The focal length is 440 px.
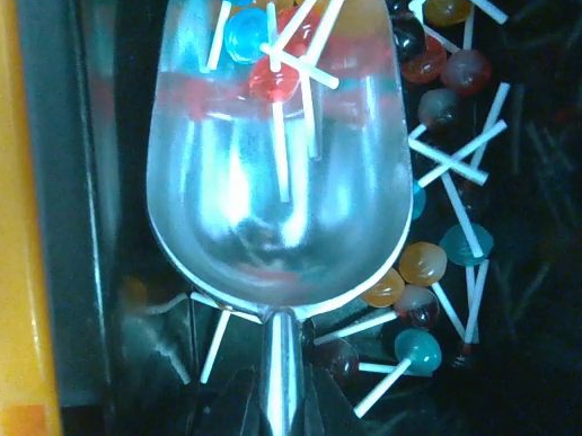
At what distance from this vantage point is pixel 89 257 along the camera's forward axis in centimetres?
6.7

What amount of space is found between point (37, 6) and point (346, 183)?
0.072 metres

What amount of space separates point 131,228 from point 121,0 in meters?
0.045

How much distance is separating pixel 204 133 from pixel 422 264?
7.7 centimetres

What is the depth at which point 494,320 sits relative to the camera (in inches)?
5.62

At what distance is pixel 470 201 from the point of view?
0.145 m

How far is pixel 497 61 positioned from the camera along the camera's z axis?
0.449 feet

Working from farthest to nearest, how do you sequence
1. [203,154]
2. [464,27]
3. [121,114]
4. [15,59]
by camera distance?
[464,27]
[203,154]
[121,114]
[15,59]

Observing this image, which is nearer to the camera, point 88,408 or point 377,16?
point 88,408

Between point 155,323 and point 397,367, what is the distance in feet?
0.259

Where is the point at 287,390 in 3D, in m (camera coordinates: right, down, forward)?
(-0.001, 0.030, 0.075)

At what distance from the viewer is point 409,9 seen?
0.135 m

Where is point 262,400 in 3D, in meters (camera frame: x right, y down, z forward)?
(-0.005, 0.032, 0.075)

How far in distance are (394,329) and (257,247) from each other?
6.7cm

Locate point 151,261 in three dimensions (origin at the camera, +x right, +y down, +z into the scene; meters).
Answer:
(-0.031, 0.010, 0.097)

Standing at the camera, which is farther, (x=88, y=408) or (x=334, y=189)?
(x=334, y=189)

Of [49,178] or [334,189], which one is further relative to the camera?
[334,189]

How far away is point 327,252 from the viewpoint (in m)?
0.103

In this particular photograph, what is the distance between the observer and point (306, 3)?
0.382ft

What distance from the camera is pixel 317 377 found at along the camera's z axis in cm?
8.3

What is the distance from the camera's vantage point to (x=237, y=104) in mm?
112

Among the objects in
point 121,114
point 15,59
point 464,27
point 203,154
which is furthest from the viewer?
point 464,27

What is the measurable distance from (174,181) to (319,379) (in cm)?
5.3
